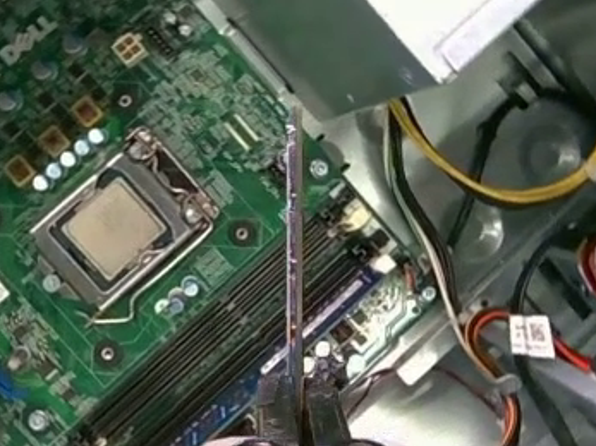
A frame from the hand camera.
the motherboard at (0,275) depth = 28.3 cm
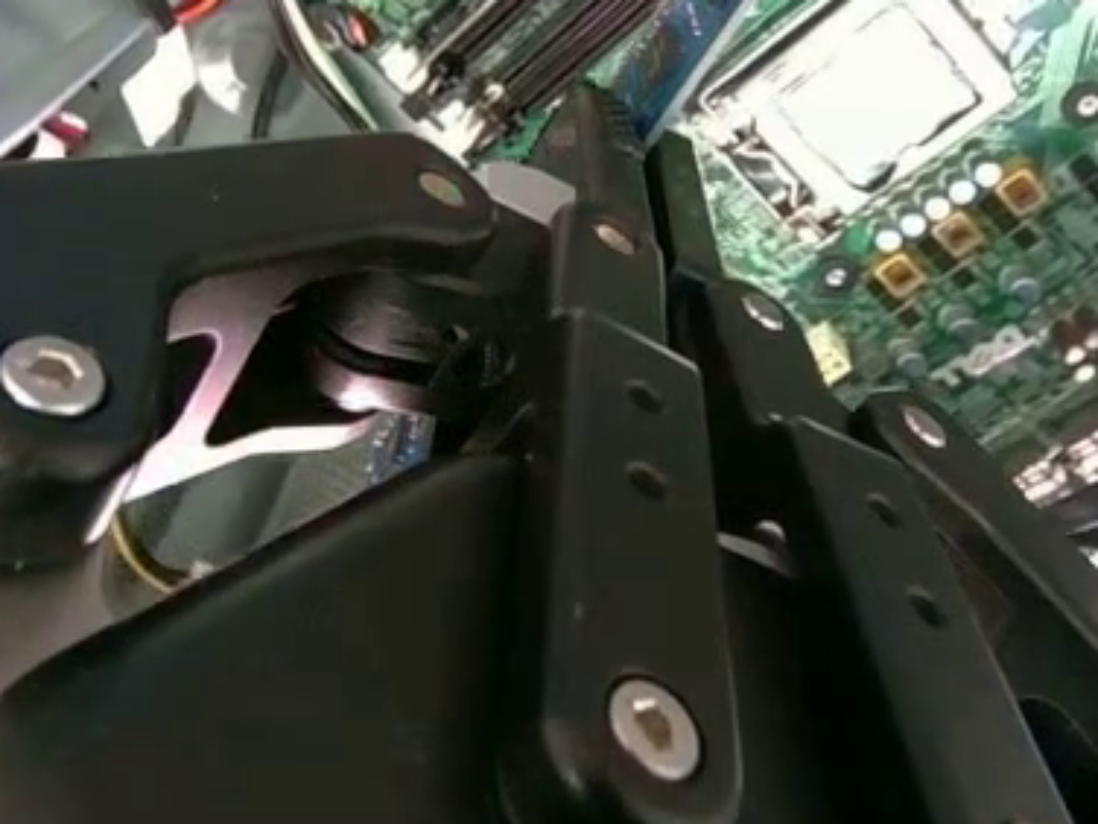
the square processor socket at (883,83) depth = 27.7 cm
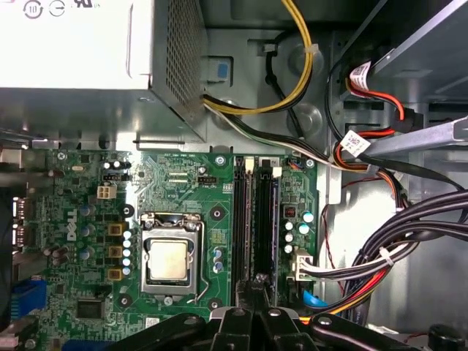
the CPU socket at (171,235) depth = 23.4 cm
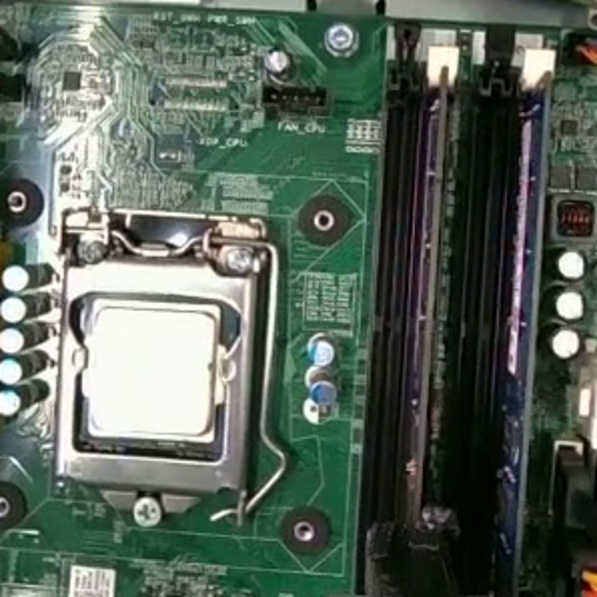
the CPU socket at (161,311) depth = 18.7 cm
